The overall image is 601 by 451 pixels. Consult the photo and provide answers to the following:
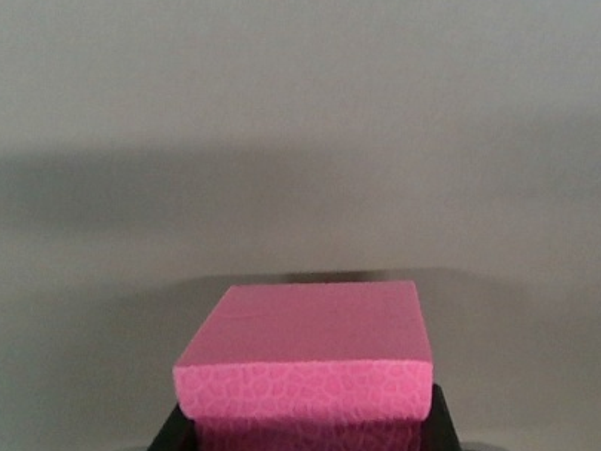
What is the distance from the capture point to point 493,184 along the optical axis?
0.194 m

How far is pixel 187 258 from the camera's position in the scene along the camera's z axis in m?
0.214

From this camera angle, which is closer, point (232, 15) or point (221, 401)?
point (221, 401)

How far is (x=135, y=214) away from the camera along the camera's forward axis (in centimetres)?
21.0

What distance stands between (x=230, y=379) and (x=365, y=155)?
92mm

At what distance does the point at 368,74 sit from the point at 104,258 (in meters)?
0.116

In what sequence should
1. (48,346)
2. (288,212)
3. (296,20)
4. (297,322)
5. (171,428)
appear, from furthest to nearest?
(48,346)
(288,212)
(296,20)
(297,322)
(171,428)

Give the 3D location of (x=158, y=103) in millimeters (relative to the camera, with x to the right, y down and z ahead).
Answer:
(-48, -41, 197)

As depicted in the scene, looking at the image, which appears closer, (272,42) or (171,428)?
(171,428)

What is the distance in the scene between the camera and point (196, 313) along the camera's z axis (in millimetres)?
219

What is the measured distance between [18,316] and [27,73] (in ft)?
0.301

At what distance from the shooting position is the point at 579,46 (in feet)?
0.579

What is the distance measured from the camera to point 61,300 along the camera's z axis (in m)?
0.224

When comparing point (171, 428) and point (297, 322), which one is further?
point (297, 322)

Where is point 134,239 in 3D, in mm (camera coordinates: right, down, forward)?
(-59, 5, 213)

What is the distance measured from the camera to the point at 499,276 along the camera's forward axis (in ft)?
0.671

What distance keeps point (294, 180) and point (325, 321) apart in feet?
0.197

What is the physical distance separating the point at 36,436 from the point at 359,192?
16.6 cm

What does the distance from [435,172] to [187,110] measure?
8.7 cm

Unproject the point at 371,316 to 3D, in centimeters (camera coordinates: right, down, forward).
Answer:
(2.0, 2.6, 16.2)

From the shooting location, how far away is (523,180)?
0.632ft

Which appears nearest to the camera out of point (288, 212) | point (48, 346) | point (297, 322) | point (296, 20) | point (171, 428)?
point (171, 428)

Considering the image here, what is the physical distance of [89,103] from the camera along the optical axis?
19.9 centimetres
